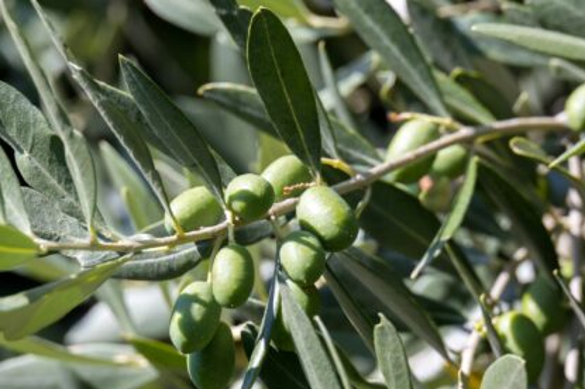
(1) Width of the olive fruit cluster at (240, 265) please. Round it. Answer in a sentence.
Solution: I'd put it at 5 cm.
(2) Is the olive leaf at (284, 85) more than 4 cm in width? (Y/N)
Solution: N
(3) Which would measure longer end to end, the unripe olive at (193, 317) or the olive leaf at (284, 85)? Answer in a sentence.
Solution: It'd be the olive leaf.
